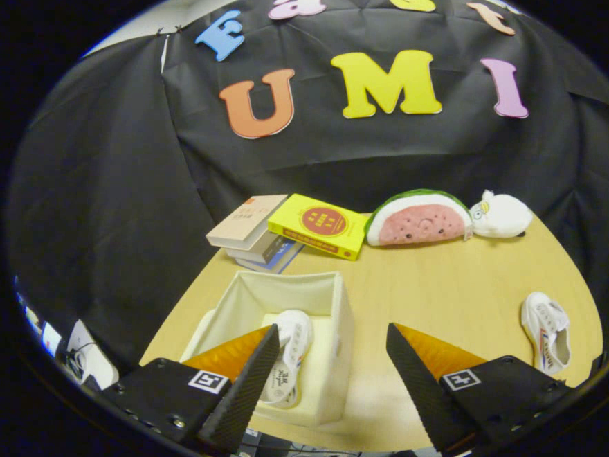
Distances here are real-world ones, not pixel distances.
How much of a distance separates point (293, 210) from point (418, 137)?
1.723ft

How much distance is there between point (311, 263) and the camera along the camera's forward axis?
0.622 m

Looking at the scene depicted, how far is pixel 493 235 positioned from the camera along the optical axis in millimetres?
461

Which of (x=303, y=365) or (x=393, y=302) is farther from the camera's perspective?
(x=393, y=302)

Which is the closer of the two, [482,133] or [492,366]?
[492,366]

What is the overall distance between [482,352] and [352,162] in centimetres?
77.8

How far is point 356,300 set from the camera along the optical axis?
0.459 metres

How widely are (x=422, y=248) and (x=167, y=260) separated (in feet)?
3.378

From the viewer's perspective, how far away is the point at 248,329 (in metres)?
0.388

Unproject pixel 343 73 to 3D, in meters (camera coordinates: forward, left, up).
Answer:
(0.587, -0.108, 0.623)

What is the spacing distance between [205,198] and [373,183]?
783mm

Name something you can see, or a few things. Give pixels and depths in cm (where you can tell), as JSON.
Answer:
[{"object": "open storage box", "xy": [342, 323]}, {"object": "pale wooden tabletop", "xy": [442, 288], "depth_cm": 41.0}]

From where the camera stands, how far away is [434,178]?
71.5cm

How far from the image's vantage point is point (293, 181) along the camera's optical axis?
890 millimetres

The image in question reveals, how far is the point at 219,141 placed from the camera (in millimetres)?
863

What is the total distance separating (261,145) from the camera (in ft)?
2.738

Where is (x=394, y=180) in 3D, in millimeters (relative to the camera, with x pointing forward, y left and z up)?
(771, -331, 209)

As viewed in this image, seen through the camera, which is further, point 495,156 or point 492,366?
point 495,156
